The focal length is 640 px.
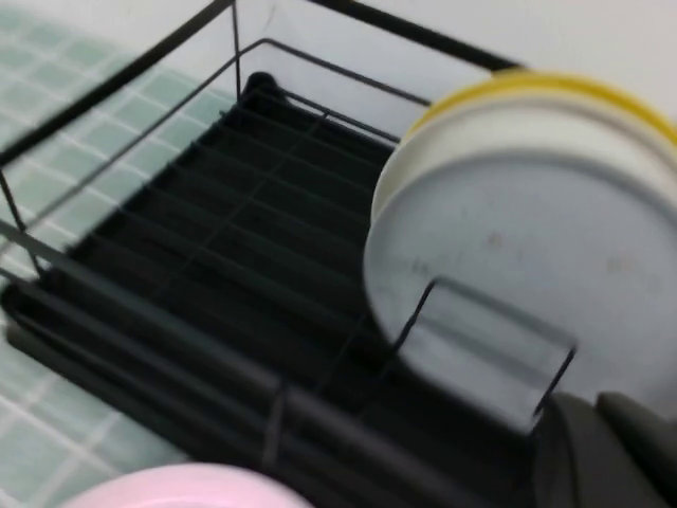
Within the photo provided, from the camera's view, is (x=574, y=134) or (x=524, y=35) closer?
(x=574, y=134)

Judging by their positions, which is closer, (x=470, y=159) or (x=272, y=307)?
(x=470, y=159)

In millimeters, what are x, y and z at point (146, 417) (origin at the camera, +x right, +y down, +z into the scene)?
(-109, 93, 383)

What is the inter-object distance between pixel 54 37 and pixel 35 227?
0.797 feet

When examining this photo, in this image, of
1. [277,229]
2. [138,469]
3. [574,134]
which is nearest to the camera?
[574,134]

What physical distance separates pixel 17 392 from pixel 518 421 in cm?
30.6

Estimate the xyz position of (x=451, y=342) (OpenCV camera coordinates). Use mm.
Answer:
(74, 50, 393)

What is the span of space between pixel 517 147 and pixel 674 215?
7.4 centimetres

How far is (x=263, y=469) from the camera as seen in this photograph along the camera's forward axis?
357mm

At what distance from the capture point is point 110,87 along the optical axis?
42.5 centimetres

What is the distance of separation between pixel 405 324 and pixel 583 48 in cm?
23.0

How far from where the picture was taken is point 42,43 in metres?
0.608

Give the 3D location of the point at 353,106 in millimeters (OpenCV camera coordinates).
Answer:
(21, -139, 574)

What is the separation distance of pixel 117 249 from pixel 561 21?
34.4 cm

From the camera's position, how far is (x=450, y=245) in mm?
349

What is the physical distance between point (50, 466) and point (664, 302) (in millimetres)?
339

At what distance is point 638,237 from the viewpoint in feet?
0.980

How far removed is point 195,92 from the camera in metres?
0.550

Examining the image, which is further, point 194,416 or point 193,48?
point 193,48

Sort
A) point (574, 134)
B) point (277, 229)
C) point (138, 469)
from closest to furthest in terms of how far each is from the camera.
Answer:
point (574, 134) → point (138, 469) → point (277, 229)

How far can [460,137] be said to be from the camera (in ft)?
1.051

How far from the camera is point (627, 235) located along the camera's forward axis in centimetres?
30.1

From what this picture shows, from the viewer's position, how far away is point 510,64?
460 mm
